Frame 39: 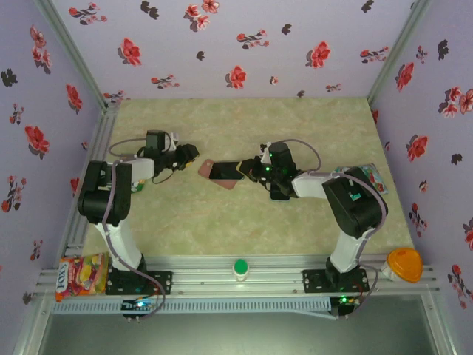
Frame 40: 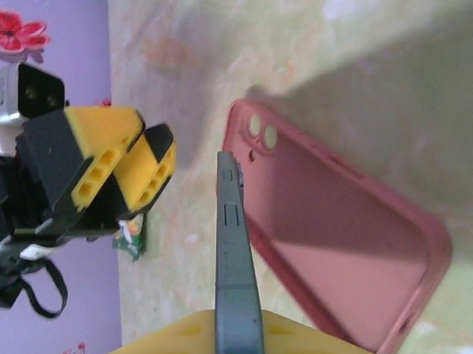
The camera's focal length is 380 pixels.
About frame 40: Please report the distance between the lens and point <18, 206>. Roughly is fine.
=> I'd estimate 9 in.
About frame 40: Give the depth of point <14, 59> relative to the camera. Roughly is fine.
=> Roughly 24 in from the viewpoint.
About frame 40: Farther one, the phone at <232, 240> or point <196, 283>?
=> Probably point <196, 283>.
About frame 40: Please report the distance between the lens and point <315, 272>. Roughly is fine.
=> Its depth is about 7 in.
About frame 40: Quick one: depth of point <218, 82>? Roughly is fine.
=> Approximately 11 in.
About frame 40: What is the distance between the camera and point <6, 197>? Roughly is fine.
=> It's about 8 in away.
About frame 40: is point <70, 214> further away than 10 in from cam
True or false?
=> False.
